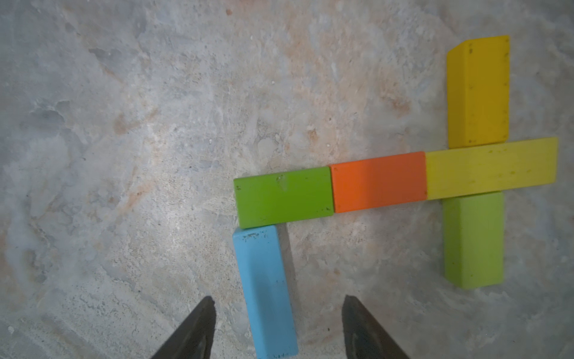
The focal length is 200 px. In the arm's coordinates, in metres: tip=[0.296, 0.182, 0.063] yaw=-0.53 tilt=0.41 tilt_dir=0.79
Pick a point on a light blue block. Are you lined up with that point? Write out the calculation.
Light blue block: pixel (256, 242)
Going straight down, the gripper lands at: (273, 268)
Error right in the picture: about -0.011 m
Error up in the picture: about 0.017 m
Picture right, in the arm's axes = (cos(yaw), sin(yaw)) = (cos(-0.53), sin(-0.53)) = (0.863, -0.506)
Picture up, in the arm's axes = (-sin(yaw), cos(yaw)) = (0.506, 0.863)
Move = error right * picture right + error up * picture up = -0.011 * (0.863, -0.506) + 0.017 * (0.506, 0.863) = (-0.001, 0.020) m
Goal = tip + move = (0.296, 0.182) + (-0.001, 0.020) = (0.295, 0.202) m
Length of the move = sqrt((-0.001)^2 + 0.020^2) = 0.02002 m
Lined up (within 0.02 m)? 0.02002 >= 0.02, so no
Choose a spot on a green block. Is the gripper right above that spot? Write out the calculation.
Green block: pixel (291, 196)
Going straight down, the gripper lands at: (273, 268)
Error right in the picture: about 0.011 m
Error up in the picture: about 0.045 m
Picture right, in the arm's axes = (cos(yaw), sin(yaw)) = (cos(-0.53), sin(-0.53)) = (0.863, -0.506)
Picture up, in the arm's axes = (-sin(yaw), cos(yaw)) = (0.506, 0.863)
Move = error right * picture right + error up * picture up = 0.011 * (0.863, -0.506) + 0.045 * (0.506, 0.863) = (0.032, 0.033) m
Goal = tip + move = (0.296, 0.182) + (0.032, 0.033) = (0.328, 0.215) m
Length of the move = sqrt(0.032^2 + 0.033^2) = 0.046 m
Lined up (within 0.02 m)? 0.046 >= 0.02, so no
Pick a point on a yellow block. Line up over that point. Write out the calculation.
Yellow block: pixel (515, 165)
Going straight down, the gripper lands at: (273, 268)
Error right in the picture: about 0.170 m
Error up in the picture: about 0.066 m
Picture right, in the arm's axes = (cos(yaw), sin(yaw)) = (cos(-0.53), sin(-0.53)) = (0.863, -0.506)
Picture up, in the arm's axes = (-sin(yaw), cos(yaw)) = (0.506, 0.863)
Move = error right * picture right + error up * picture up = 0.170 * (0.863, -0.506) + 0.066 * (0.506, 0.863) = (0.180, -0.029) m
Goal = tip + move = (0.296, 0.182) + (0.180, -0.029) = (0.476, 0.153) m
Length of the move = sqrt(0.180^2 + (-0.029)^2) = 0.182 m
Lined up before moving (within 0.02 m)? 0.182 >= 0.02, so no
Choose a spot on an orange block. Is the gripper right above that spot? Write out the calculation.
Orange block: pixel (383, 181)
Going straight down, the gripper lands at: (273, 268)
Error right in the picture: about 0.071 m
Error up in the picture: about 0.054 m
Picture right, in the arm's axes = (cos(yaw), sin(yaw)) = (cos(-0.53), sin(-0.53)) = (0.863, -0.506)
Picture up, in the arm's axes = (-sin(yaw), cos(yaw)) = (0.506, 0.863)
Move = error right * picture right + error up * picture up = 0.071 * (0.863, -0.506) + 0.054 * (0.506, 0.863) = (0.089, 0.011) m
Goal = tip + move = (0.296, 0.182) + (0.089, 0.011) = (0.385, 0.193) m
Length of the move = sqrt(0.089^2 + 0.011^2) = 0.090 m
Lined up (within 0.02 m)? 0.090 >= 0.02, so no
